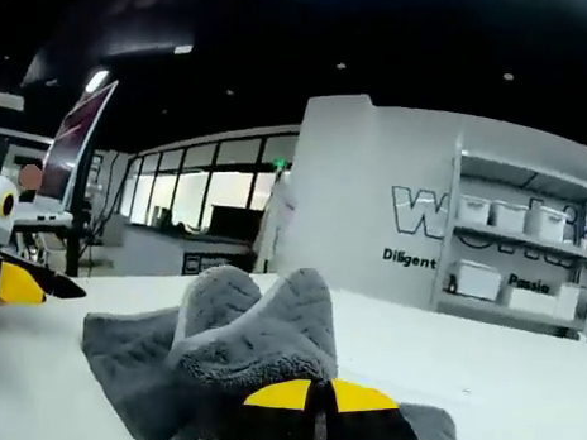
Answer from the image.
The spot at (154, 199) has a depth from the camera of five hundred thirty-five centimetres.
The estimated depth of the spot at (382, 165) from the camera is two hundred sixty-four centimetres.
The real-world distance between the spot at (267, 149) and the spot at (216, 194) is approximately one hundred sixteen centimetres.
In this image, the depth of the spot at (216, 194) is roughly four hundred forty-four centimetres.
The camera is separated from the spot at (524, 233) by one hundred fifty-six centimetres.
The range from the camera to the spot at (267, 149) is four hundred seven centimetres.
